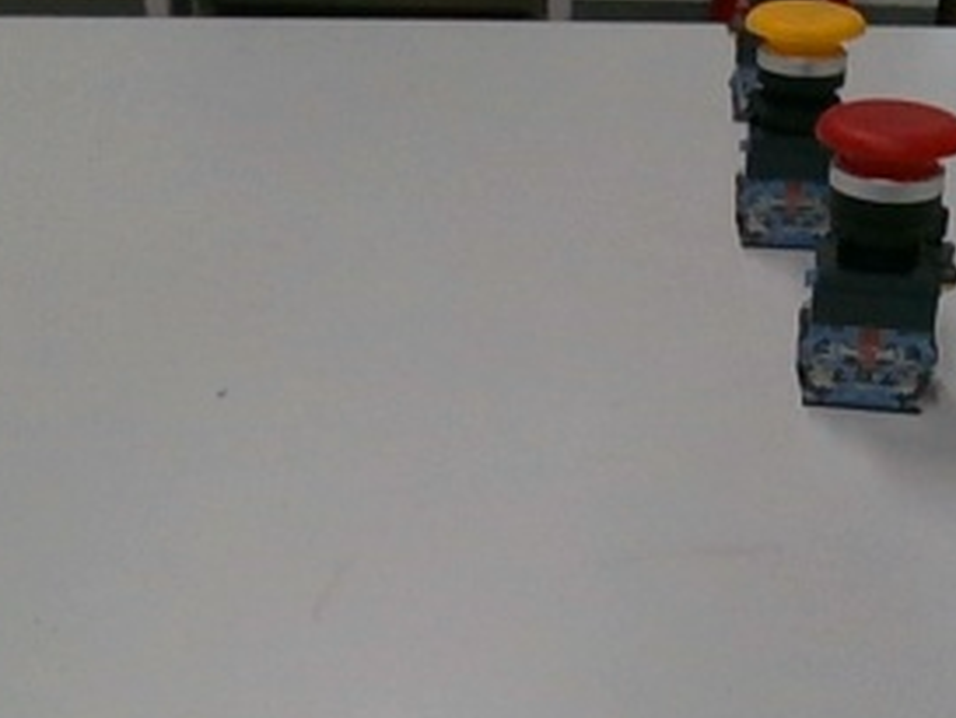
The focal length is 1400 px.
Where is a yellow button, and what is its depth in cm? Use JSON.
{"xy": [793, 26], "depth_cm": 43.3}
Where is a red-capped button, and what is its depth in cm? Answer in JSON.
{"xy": [880, 134], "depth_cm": 33.4}
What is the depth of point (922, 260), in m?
0.350
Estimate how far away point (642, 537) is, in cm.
32.2
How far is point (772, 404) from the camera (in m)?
0.375
